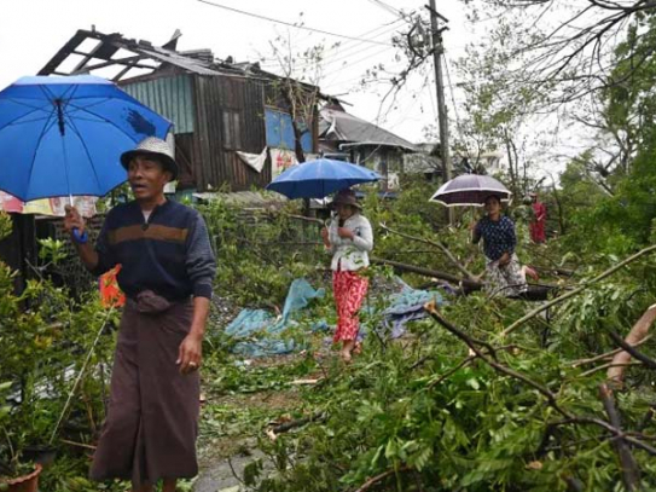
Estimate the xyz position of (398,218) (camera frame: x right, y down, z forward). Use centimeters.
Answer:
(115, -46, 1123)

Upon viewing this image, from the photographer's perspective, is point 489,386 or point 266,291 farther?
point 266,291

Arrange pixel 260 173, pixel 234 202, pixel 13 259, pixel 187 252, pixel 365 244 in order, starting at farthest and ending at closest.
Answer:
pixel 260 173 → pixel 234 202 → pixel 13 259 → pixel 365 244 → pixel 187 252

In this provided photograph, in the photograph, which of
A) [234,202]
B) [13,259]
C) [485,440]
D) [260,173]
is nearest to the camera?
[485,440]

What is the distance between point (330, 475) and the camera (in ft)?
9.40

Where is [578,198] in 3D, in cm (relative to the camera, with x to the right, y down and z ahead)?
(726, -137, 2005)

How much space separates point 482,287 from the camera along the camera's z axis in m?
4.65

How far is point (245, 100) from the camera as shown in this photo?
20098 millimetres

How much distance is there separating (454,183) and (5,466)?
264 inches

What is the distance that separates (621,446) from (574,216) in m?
5.60

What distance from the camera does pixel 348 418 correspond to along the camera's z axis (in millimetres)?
3115

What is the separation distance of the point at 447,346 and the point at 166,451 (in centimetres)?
140

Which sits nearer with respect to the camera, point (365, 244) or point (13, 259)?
point (365, 244)

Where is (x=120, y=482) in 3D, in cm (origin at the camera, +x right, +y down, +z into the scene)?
(-111, 127, 358)

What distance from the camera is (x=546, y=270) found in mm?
7878

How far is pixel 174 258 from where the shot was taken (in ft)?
10.0

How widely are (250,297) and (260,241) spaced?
1.52m

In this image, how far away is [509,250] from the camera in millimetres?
6608

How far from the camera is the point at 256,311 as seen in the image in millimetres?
9239

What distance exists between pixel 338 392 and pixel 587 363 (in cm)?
148

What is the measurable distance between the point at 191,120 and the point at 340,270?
13.7 metres

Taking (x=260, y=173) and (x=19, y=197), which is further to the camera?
(x=260, y=173)

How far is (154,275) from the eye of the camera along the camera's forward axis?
9.90 feet
